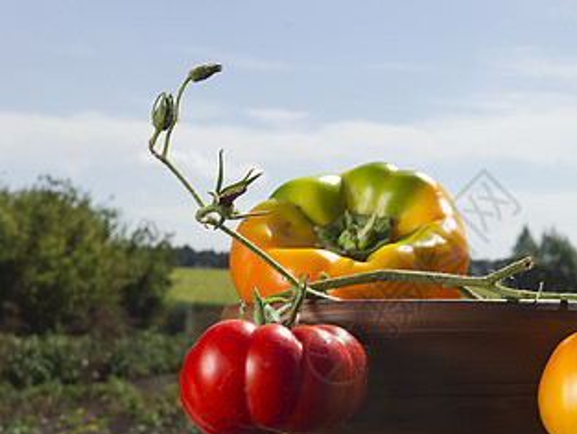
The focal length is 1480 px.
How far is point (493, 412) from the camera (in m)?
0.653
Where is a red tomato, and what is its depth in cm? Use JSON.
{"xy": [271, 379], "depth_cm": 60.5}
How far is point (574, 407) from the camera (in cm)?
62.2
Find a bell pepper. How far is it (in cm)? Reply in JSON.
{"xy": [353, 233], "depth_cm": 73.3}
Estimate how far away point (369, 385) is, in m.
0.645
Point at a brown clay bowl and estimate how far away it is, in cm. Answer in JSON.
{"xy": [435, 421], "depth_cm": 64.7}
